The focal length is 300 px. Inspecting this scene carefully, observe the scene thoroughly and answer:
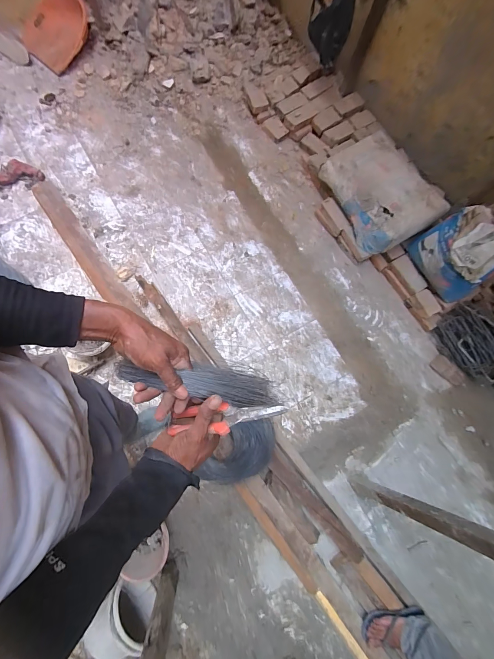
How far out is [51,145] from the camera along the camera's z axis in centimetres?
155.8

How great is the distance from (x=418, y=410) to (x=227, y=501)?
0.947 metres

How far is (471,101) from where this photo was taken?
138.4cm

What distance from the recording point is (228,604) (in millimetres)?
1133

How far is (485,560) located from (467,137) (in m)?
1.822

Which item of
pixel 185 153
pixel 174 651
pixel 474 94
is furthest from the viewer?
pixel 185 153

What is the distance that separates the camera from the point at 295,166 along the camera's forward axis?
5.466 feet

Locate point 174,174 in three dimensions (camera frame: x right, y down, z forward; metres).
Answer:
(-0.401, -0.817, 1.605)

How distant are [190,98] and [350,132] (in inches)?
34.75

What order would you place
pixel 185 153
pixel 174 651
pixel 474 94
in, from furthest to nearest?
pixel 185 153, pixel 474 94, pixel 174 651

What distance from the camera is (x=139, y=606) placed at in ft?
3.008

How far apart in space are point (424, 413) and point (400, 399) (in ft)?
0.386

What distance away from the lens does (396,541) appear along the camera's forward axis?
1344mm

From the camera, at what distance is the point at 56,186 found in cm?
147.9

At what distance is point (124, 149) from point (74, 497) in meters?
1.766

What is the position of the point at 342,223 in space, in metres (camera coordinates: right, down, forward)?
(0.443, -0.511, 1.569)

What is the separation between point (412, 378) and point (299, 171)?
1.173 metres

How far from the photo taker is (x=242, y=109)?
1721 mm

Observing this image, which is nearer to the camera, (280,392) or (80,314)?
(80,314)

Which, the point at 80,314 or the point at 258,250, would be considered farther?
the point at 258,250

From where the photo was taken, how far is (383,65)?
1575mm

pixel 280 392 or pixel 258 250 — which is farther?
pixel 258 250

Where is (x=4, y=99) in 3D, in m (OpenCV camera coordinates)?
(-1.342, -1.253, 1.559)
